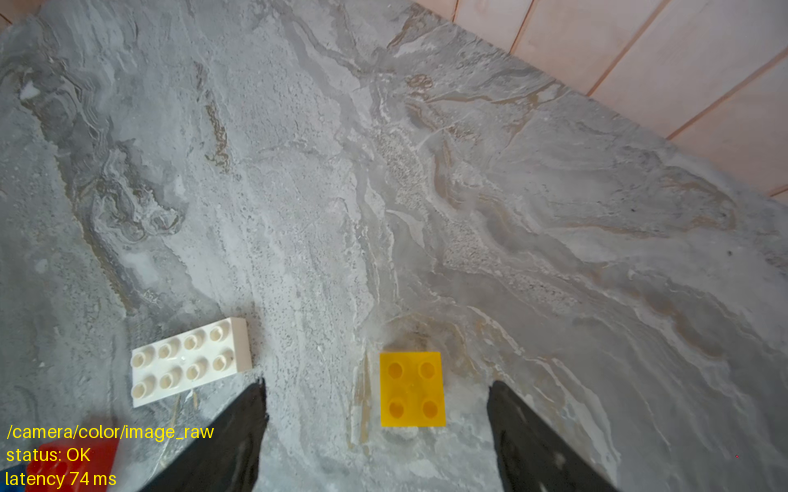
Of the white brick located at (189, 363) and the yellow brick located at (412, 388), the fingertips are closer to the yellow brick.
